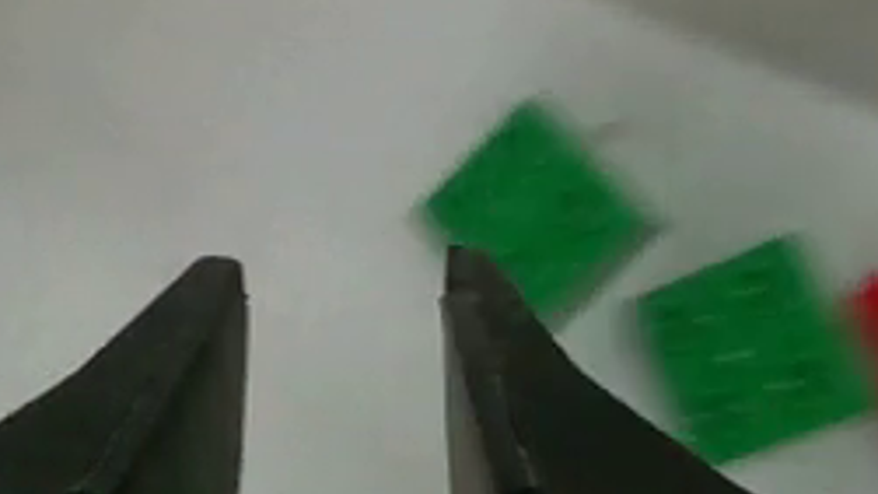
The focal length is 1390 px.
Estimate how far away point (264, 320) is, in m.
0.291
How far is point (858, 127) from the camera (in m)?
0.248
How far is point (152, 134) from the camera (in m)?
0.313
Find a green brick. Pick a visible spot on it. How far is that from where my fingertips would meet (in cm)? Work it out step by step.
Where the fingertips would meet: at (342, 284), depth ≈ 14.9 cm
Green brick: at (529, 201), depth ≈ 25.1 cm
Forward = object depth - fingertip depth = 25.1 - 14.9 = 10.2 cm
Right of the fingertips ≈ 3.0 cm
Down from the fingertips ≈ -0.2 cm
Straight-line distance = sqrt(forward^2 + right^2 + down^2) = sqrt(10.2^2 + 3.0^2 + (-0.2)^2) = 10.6 cm
